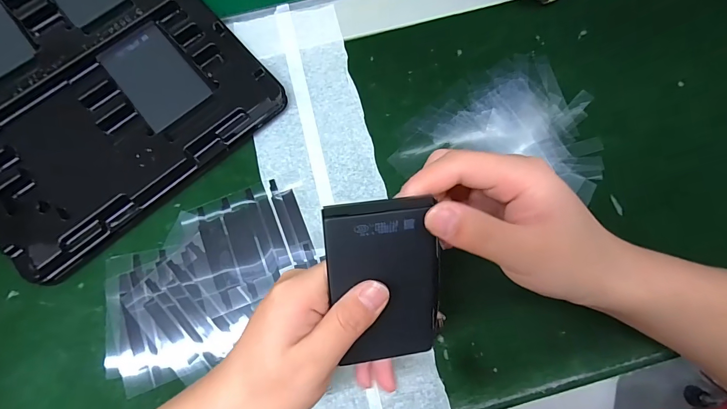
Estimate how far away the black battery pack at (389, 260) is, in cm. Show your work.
Endpoints: (382, 199), (382, 359)
Physical span ≈ 8.2 cm
Apparent span = 359 - 199 = 160 px
Focal length ≈ 360 px
Distance from the camera = focal length × physical span / apparent span = 360 × 8.2 / 160 = 18.4 cm
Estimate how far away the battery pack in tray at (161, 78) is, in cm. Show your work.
Endpoints: (124, 38), (183, 116)
Physical span ≈ 7.6 cm
Apparent span = √((183 - 124)² + (116 - 38)²) = 98 px
Distance from the camera = focal length × physical span / apparent span = 360 × 7.6 / 98 = 27.9 cm
